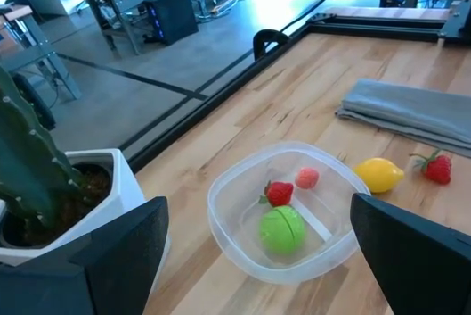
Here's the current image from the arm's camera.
From where the picture was taken, the green toy fruit at [283, 227] is about 310 millimeters away.
Measured from the camera, the yellow toy lemon at [377, 171] is 350 millimeters away.
The span of the green toy fruit at [283, 227] from edge to edge is 49 millimeters.
The camera sees the red strawberry at [435, 164] at a depth of 352 millimeters.
